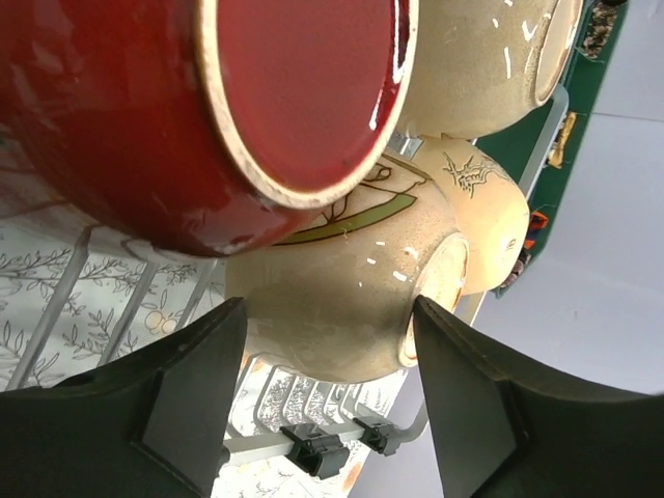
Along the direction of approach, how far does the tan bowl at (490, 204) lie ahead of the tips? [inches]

around 4 in

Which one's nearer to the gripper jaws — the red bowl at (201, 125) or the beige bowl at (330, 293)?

the beige bowl

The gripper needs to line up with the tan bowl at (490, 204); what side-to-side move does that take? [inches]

right by 4 in

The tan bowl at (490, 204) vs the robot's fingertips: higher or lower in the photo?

higher

